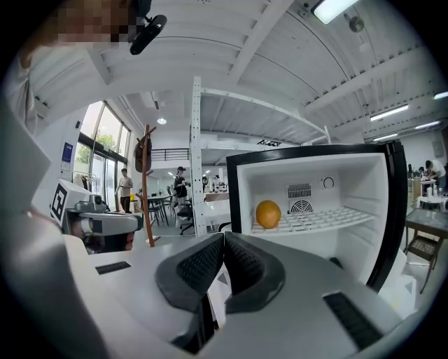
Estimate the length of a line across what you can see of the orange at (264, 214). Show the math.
Real span ≈ 6.4 cm
Opposite edges: (255, 214), (281, 214)
Span in pixels = 281 − 255 = 26 px
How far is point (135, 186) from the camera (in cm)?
432.9
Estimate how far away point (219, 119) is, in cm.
97.5
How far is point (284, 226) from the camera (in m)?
0.245
